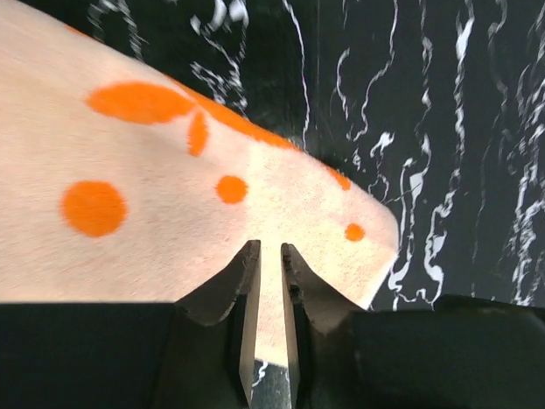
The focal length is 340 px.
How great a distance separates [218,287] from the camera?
0.092 meters

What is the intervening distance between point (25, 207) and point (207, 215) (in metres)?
0.076

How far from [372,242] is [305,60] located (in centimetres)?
11.1

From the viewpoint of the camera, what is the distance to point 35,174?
13.6 cm

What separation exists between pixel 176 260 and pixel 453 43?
241 mm

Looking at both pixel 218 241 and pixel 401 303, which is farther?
pixel 401 303

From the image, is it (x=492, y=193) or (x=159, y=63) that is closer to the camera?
(x=159, y=63)

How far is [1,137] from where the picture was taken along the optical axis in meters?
0.127

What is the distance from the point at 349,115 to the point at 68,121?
156 millimetres

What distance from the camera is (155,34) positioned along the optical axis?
6.31 inches

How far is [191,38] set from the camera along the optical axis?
0.549 ft

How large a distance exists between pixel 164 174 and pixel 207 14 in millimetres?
83

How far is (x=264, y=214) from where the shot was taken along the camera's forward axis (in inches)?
7.20

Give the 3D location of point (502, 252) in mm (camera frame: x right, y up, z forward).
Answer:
(226, -47, 329)

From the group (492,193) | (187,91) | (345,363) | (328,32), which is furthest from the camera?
(492,193)

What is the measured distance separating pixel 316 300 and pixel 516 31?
31.0cm

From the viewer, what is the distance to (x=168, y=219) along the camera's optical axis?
0.538ft

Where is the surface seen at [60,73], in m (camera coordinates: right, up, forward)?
(-0.078, 0.048, 0.125)

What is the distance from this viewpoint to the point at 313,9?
192mm

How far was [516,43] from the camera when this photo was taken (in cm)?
27.4

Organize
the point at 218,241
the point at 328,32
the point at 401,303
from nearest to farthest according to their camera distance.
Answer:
the point at 218,241
the point at 328,32
the point at 401,303

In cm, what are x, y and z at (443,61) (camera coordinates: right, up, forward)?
(12.4, 10.3, 24.4)

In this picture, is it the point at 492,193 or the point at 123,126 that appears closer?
the point at 123,126
